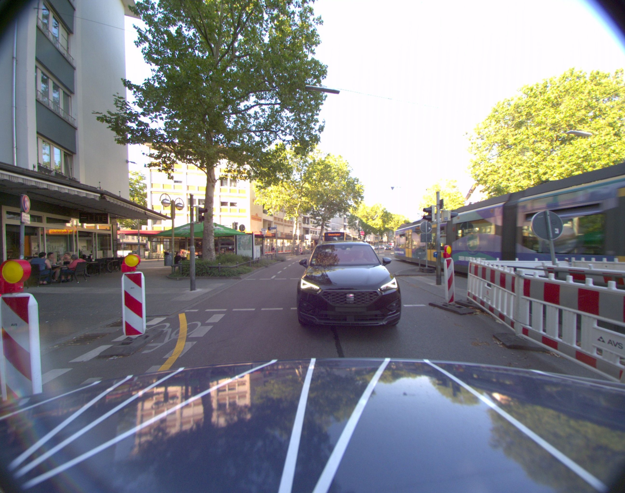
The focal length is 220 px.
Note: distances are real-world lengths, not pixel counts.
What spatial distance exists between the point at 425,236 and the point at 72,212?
18.2 metres

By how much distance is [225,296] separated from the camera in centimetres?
746

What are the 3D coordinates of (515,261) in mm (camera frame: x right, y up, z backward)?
(6447, -394, -7020)

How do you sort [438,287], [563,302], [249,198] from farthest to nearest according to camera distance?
[249,198] > [438,287] > [563,302]

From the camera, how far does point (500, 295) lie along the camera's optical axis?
12.0 feet

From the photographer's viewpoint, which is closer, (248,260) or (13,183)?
(13,183)

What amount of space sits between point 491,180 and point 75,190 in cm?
3871

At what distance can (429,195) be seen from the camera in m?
55.1

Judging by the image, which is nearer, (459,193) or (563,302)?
(563,302)

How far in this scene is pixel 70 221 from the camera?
1128 centimetres

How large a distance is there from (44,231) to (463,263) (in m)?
18.6

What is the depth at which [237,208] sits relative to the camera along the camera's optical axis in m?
31.7

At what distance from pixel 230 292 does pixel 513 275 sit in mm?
8056

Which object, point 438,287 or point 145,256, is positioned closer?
point 438,287

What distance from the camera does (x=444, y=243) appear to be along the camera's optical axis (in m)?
11.3

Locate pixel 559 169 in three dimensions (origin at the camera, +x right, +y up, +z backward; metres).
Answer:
(24.48, 7.94, -21.89)

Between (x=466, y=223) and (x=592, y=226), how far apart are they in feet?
14.3

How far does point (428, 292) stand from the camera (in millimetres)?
7252

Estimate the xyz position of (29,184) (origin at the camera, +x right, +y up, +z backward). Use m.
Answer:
(-8.23, 1.86, -6.35)

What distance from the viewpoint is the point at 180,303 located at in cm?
650

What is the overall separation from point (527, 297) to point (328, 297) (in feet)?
8.84

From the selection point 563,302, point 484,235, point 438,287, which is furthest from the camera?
point 484,235

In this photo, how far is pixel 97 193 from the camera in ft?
27.4
